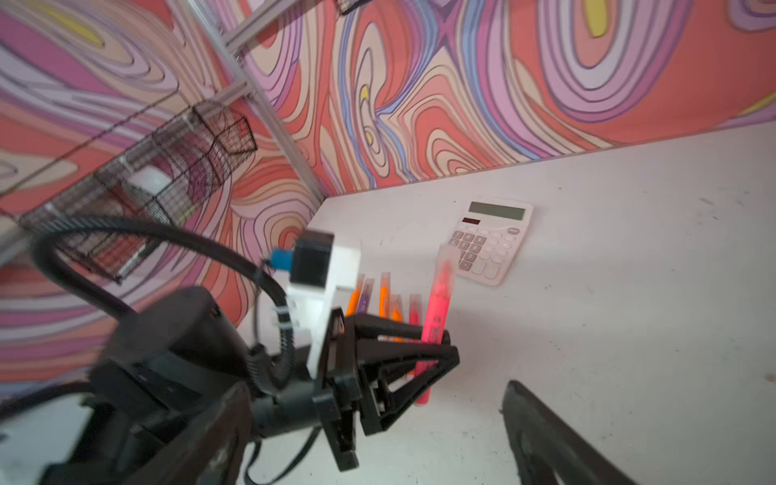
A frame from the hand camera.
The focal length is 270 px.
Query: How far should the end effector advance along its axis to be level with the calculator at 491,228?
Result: Around 35.9 centimetres to go.
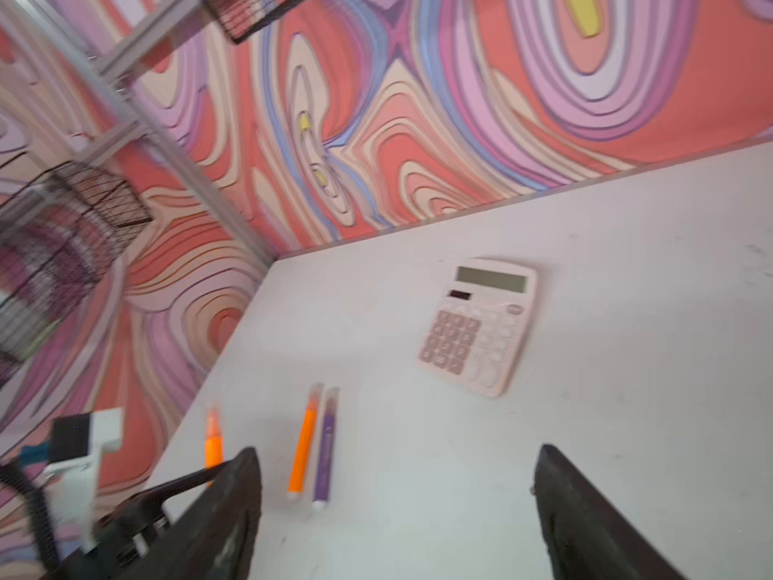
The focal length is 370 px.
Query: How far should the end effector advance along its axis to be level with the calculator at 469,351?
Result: Around 27.0 centimetres to go.
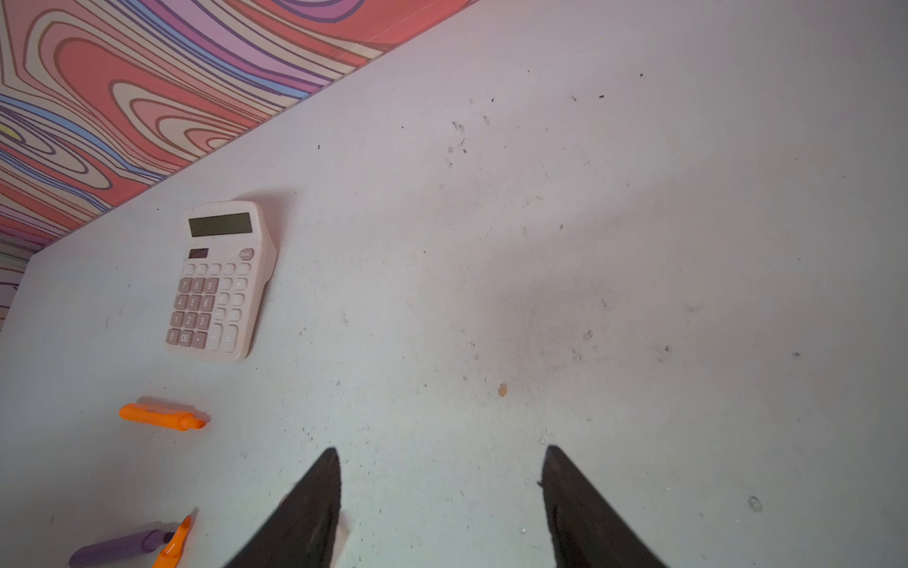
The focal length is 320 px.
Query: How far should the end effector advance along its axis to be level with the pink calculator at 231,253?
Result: Around 23.9 centimetres to go.
